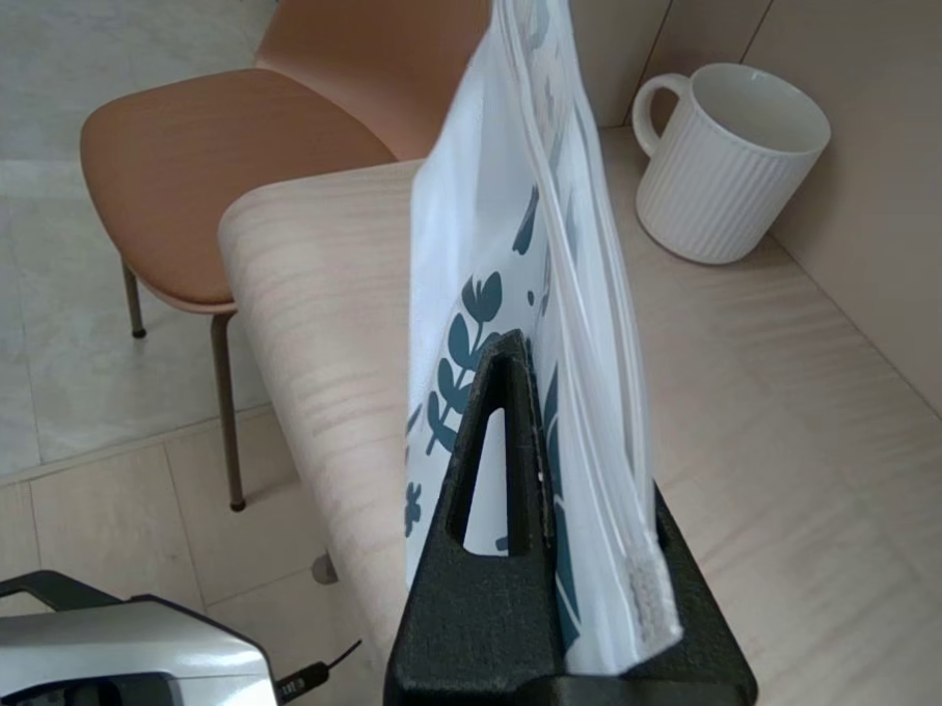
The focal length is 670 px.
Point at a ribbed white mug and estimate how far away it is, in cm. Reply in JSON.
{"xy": [727, 160], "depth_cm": 38.2}
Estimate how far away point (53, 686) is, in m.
0.579
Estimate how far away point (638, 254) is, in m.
0.441
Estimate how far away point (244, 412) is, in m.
1.171
